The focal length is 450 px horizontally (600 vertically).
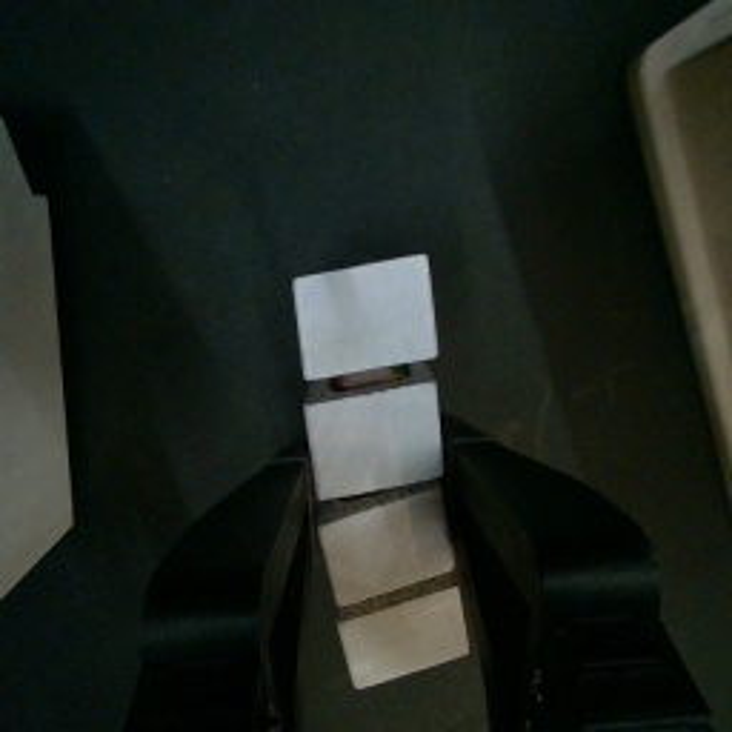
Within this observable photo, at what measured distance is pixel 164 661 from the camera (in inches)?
2.69

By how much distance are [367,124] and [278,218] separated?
0.124 ft

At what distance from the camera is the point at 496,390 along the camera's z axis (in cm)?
16.6

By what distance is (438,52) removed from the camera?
0.145 meters

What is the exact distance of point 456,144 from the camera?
0.491ft

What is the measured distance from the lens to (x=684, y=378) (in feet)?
0.542

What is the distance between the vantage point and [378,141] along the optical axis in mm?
148

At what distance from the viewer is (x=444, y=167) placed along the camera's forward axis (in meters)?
0.151

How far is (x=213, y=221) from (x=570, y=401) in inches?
5.41

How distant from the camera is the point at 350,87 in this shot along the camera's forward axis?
0.476 feet

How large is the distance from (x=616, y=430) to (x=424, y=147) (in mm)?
107

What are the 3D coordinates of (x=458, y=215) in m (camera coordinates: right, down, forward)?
(0.031, -0.040, 0.154)

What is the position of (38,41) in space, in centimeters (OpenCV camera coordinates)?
(-10.5, -7.9, 14.3)

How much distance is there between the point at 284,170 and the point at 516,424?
0.353 feet

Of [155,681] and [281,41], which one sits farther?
[281,41]
